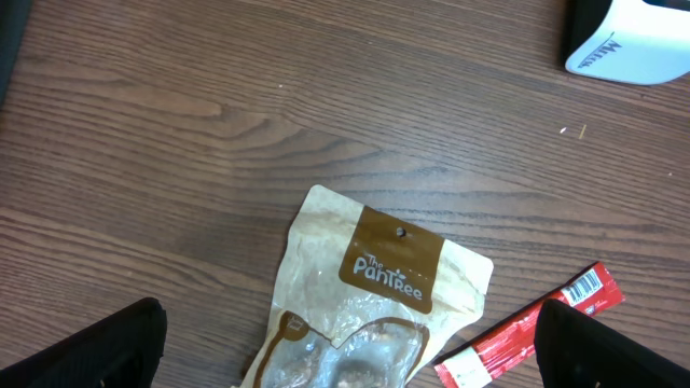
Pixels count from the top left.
Q1. Tell me the distance from the camera to point 25,231. I need it in centimetres. Roughly is fine. Digits only.
A1. 27

Q2. Depth to point 505,163, please. I need it in centimetres. Roughly is fine. Digits only.
A2. 29

Q3. Does point 410,210 sit beyond the 22 cm mark from the camera?
A3. Yes.

